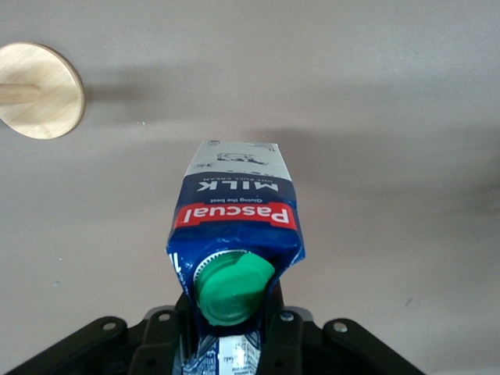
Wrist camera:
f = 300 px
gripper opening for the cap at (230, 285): 27 mm
